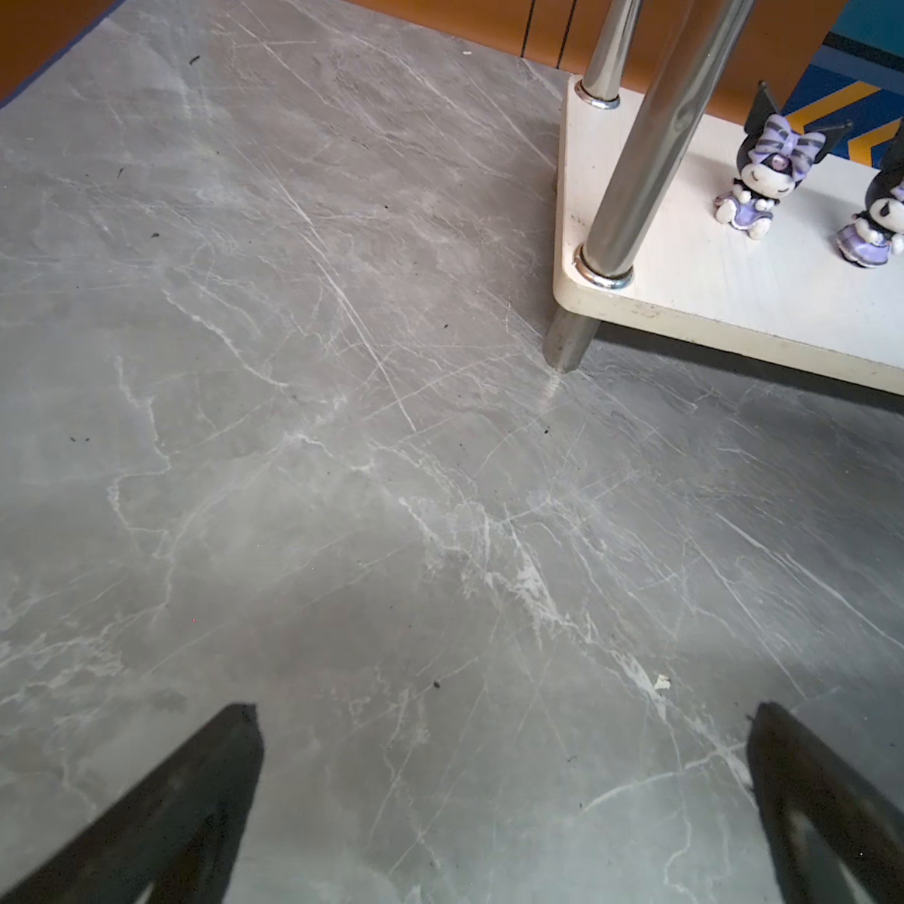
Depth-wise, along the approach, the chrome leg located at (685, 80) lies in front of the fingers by 0.149 meters.
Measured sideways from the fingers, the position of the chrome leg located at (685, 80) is 0.062 meters right.
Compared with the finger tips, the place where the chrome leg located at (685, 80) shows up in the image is higher.
